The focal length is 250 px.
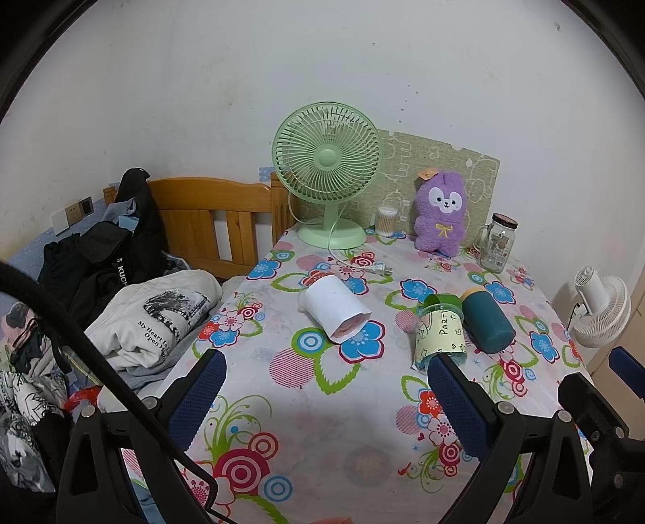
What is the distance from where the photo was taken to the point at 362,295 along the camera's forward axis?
1.429 ft

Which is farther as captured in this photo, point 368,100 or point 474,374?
point 368,100

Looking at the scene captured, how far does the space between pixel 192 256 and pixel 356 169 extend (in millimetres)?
723

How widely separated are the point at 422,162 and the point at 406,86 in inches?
8.71

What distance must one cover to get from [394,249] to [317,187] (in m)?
0.252

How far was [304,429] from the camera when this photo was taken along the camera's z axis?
22.9cm

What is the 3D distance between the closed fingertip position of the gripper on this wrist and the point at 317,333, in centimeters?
22.6

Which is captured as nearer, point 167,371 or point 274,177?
point 167,371

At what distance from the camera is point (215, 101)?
0.562 metres

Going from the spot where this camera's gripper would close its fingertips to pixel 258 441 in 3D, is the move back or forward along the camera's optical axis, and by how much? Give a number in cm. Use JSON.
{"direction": "forward", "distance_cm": 8.0}

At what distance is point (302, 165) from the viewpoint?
44.3 cm

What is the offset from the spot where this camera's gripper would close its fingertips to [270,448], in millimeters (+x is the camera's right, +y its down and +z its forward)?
(-55, 134, 77)

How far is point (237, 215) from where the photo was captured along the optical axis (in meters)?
0.736

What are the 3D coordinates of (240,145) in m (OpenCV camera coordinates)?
(-0.257, -0.414, 0.637)

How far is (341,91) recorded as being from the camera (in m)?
0.511

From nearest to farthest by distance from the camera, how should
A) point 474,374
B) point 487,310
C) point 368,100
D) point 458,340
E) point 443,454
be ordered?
point 443,454 → point 458,340 → point 474,374 → point 487,310 → point 368,100

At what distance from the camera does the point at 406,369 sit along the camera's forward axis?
11.90 inches

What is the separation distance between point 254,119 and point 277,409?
71.9 centimetres

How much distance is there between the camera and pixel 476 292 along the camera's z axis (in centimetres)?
36.3

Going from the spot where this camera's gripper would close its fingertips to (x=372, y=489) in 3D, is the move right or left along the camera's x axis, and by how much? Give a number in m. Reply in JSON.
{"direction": "right", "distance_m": 0.046}

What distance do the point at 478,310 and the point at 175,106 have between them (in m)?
1.028

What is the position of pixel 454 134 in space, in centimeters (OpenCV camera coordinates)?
(34.8, -39.4, 51.1)

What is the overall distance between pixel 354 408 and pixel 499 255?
1.715 ft

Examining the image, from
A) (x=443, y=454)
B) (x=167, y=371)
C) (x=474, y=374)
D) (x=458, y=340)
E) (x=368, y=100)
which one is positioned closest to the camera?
(x=443, y=454)

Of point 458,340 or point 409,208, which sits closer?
point 458,340

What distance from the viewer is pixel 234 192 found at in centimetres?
68.8

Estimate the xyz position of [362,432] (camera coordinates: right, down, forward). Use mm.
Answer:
(40, 161, 228)
